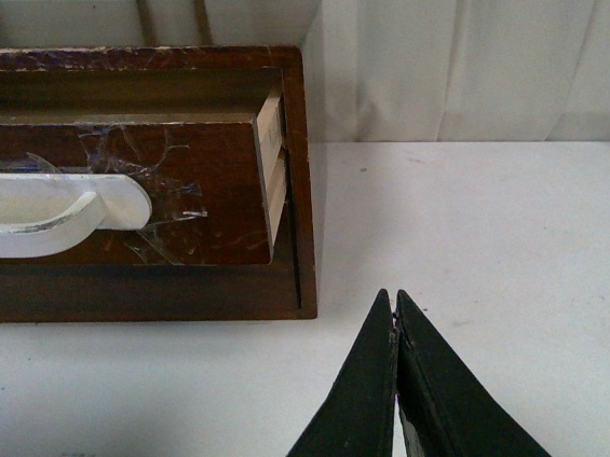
Operator: Sideways adjustment for the drawer at (217, 188)?
Robot: 68mm to the left
Operator: I need the approach-axis distance from the fingertips to the drawer at (217, 188).
Robot: about 100mm
